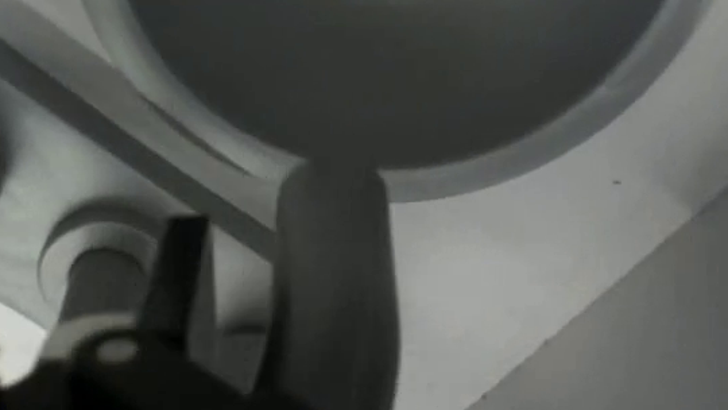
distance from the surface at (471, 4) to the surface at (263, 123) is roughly 6.5 cm
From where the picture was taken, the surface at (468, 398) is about 33.8 cm away.
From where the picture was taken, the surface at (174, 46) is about 25.7 cm away.
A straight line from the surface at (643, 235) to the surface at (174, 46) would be 15.4 cm long.
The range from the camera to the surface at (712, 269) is 28.0 cm.
